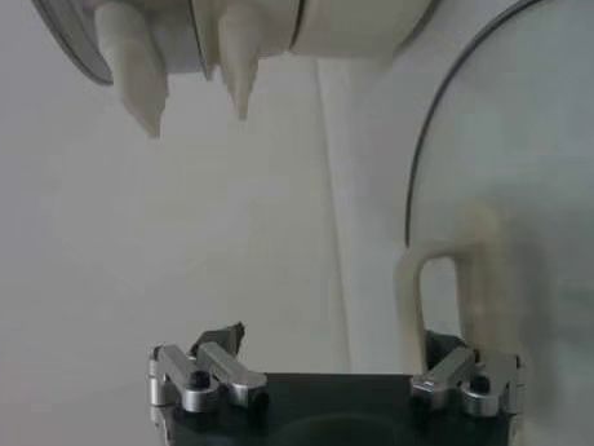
**Tell me which of the surface at [249, 403] and the surface at [324, 356] is more distant from the lens.**
the surface at [324, 356]

**Could you estimate how far the surface at [38, 361] is from the camera?**
54.7 cm

**how far away is the surface at [260, 101] from the camera in this shot**
57.0 cm

**Looking at this photo, what's the depth of the surface at [89, 424]?**
55.6 cm

**Which one's nearer, the surface at [48, 410] or the surface at [133, 98]?**
the surface at [133, 98]

**So how far is the surface at [89, 424] from the surface at [38, 361]?**
10.6 cm

